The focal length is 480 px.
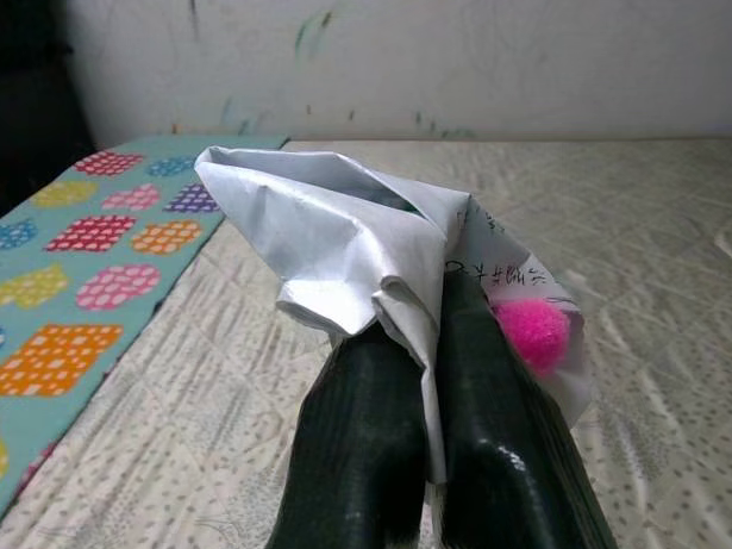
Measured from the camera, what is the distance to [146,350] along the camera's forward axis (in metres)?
0.639

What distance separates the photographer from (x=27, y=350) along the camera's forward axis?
651mm

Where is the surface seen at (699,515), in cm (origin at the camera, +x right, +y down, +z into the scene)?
(29.4, 21.2, 42.6)

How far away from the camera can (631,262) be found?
76.7 centimetres

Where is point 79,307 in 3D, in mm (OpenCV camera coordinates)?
(-427, 50, 726)

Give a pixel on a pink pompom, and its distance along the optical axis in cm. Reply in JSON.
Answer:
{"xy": [535, 335], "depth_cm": 10.1}

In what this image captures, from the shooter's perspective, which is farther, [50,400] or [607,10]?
[607,10]

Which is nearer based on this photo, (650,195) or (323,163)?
(323,163)

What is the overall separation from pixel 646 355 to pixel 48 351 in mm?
769

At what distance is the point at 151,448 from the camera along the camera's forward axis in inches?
20.08

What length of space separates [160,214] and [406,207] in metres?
0.973

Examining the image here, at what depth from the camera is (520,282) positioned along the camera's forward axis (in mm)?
110

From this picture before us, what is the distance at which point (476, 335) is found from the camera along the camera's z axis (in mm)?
67

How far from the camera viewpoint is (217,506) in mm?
451

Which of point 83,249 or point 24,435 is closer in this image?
point 24,435

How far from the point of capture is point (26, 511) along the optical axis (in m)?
0.460

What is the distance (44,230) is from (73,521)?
26.26 inches

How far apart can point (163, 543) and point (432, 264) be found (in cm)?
46.1
